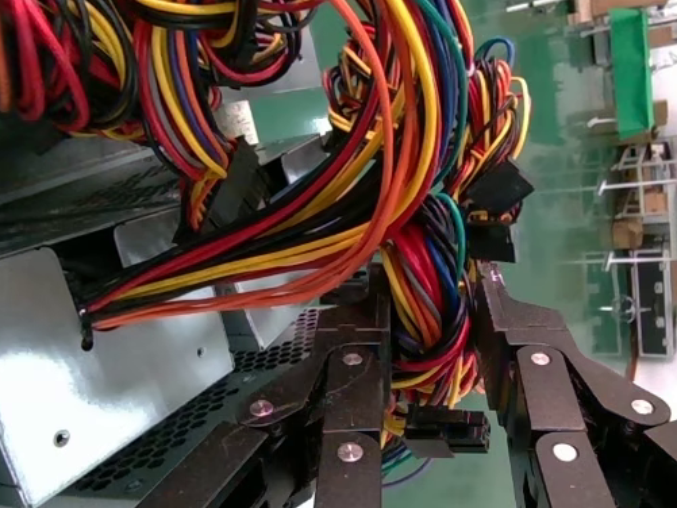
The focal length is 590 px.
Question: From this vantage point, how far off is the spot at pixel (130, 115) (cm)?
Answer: approx. 15.5 cm

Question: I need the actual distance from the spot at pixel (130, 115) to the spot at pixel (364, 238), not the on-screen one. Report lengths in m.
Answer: approx. 0.067 m

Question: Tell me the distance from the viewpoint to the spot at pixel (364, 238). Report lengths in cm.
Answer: approx. 14.7 cm

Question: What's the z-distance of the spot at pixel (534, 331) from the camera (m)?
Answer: approx. 0.124 m

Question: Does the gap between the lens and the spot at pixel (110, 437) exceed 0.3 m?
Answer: no

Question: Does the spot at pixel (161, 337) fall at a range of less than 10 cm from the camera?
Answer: no

